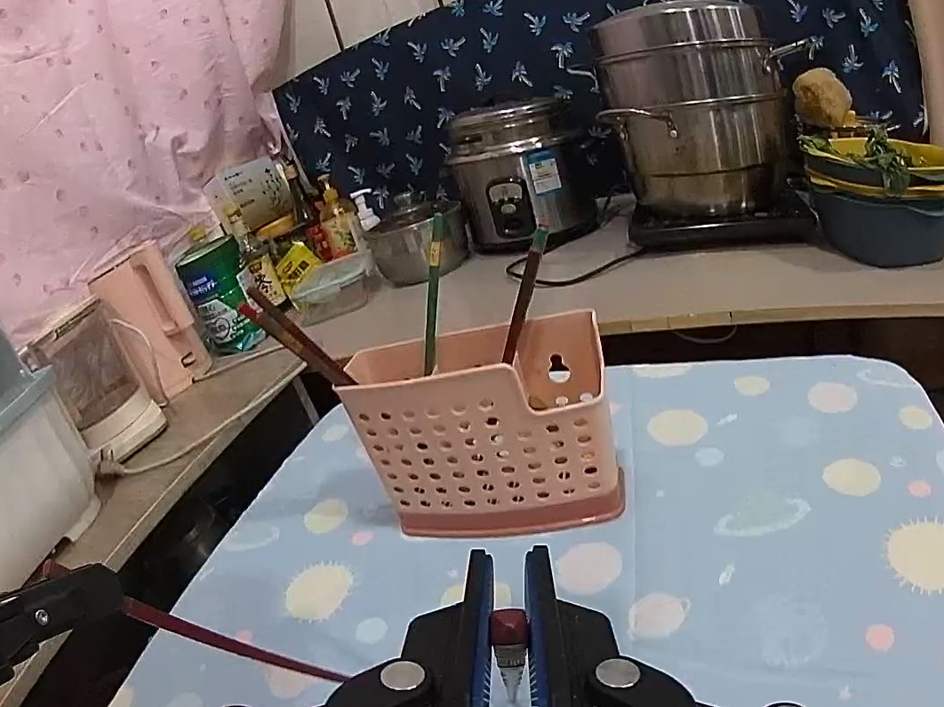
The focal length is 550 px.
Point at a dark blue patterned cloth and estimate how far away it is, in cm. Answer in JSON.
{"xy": [366, 114], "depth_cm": 111.1}
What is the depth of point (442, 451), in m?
0.392
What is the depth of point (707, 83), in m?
0.595
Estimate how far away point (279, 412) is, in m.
0.833
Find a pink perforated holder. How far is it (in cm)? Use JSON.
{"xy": [460, 447], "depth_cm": 38.6}
